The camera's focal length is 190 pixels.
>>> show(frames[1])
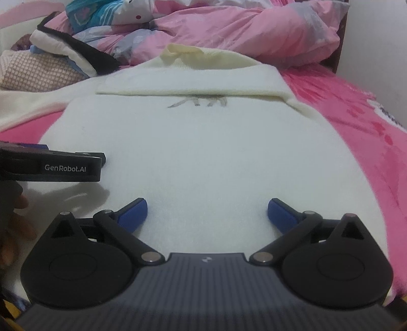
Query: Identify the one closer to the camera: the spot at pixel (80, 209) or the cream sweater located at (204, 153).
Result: The spot at pixel (80, 209)
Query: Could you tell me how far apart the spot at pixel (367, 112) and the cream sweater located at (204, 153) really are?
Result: 513 millimeters
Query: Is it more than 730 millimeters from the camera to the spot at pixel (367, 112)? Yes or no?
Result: No
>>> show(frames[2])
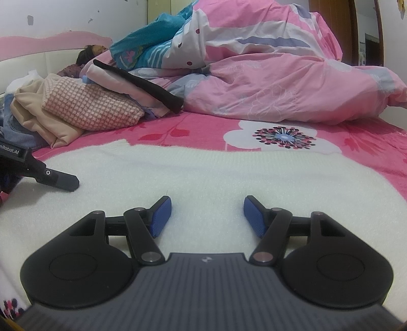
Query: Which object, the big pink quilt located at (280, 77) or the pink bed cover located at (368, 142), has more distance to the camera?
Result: The big pink quilt
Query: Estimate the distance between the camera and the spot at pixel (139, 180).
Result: 166 millimeters
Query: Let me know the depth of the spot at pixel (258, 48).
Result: 558 millimeters
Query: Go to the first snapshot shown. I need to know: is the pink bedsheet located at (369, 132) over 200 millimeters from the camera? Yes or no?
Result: Yes
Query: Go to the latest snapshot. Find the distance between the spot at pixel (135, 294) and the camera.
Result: 38 millimeters
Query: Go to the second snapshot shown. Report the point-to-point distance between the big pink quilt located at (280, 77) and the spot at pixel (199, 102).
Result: 251 millimeters
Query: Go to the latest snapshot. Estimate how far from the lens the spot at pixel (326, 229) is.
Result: 70 millimeters
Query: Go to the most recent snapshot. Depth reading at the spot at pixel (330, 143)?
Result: 348 millimeters
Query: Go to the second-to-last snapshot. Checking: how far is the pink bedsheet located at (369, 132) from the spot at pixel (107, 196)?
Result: 462 millimeters
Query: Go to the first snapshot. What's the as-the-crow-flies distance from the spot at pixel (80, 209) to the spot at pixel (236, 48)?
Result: 479 millimeters
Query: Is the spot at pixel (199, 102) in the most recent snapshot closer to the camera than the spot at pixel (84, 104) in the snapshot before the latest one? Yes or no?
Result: No
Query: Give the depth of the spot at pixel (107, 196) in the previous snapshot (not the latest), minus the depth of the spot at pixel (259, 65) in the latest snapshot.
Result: -389 millimeters
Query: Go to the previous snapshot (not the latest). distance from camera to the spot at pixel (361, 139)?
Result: 263 millimeters
